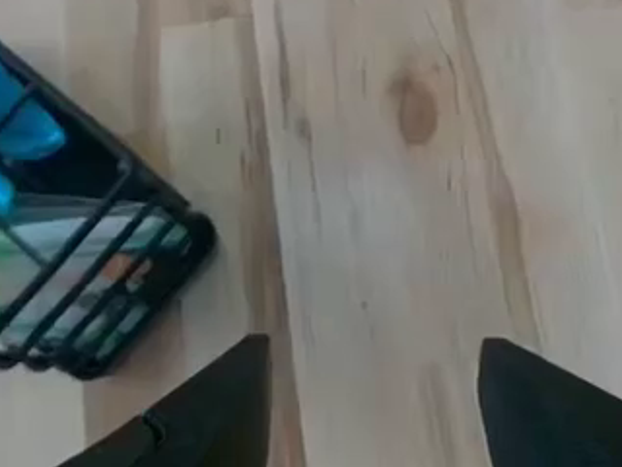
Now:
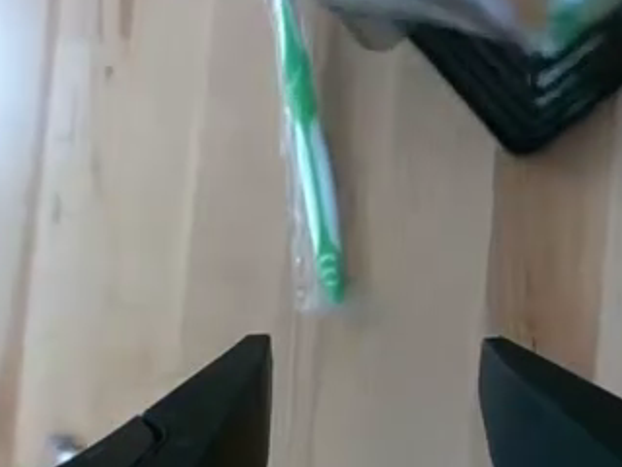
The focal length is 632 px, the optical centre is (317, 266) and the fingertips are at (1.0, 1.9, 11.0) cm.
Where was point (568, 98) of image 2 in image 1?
[120, 320]
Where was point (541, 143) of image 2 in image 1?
[108, 361]
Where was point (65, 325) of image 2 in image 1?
out of view
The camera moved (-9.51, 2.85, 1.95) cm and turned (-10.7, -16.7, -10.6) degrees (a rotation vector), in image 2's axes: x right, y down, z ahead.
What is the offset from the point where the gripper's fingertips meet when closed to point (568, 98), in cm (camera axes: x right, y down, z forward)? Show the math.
In image 1: (120, 320)
Lens distortion: small
Without the rotation = (120, 320) rotated by (10.7, 16.7, 10.6) degrees = (314, 183)
Parallax in x = 314 − 568 = -254 px
Pixels from centre = 314 − 317 = -3 px
Depth = (focal length × move right − pixels from centre × move ahead) ÷ parallax = (632 × (-9.51) − (-3) × 1.95) ÷ (-254) = (-6010.32 − (-5.85)) ÷ (-254) = -6004.47 ÷ (-254) = 23.6 cm
Right of the camera = (x − centre x) × depth ÷ focal length = (568 − 317) × 23.6 ÷ 632 = 9.4 cm
Down from the camera = (y − centre y) × depth ÷ focal length = (98 − 266) × 23.6 ÷ 632 = -6.3 cm
From the fingertips = (right, down, depth) − fingertips = (9.4, -6.3, 23.6) − (1.0, 1.9, 11.0) = (8.4, -8.2, 12.6) cm
If I closed now, would that point be between the fingertips? no
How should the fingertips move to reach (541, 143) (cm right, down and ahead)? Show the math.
In image 1: (108, 361)
Lens distortion: small
Without the rotation = (108, 361) rotated by (10.7, 16.7, 10.6) degrees = (297, 219)
Parallax in x = 297 − 541 = -244 px
Pixels from centre = 297 − 317 = -20 px
Depth = (focal length × move right − pixels from centre × move ahead) ÷ parallax = (632 × (-9.51) − (-20) × 1.95) ÷ (-244) = (-6010.32 − (-39)) ÷ (-244) = -5971.32 ÷ (-244) = 24.5 cm
Right of the camera = (x − centre x) × depth ÷ focal length = (541 − 317) × 24.5 ÷ 632 = 8.7 cm
Down from the camera = (y − centre y) × depth ÷ focal length = (143 − 266) × 24.5 ÷ 632 = -4.8 cm
From the fingertips = (right, down, depth) − fingertips = (8.7, -4.8, 24.5) − (1.0, 1.9, 11.0) = (7.7, -6.7, 13.5) cm
If I closed now, would that point be between the fingertips? no
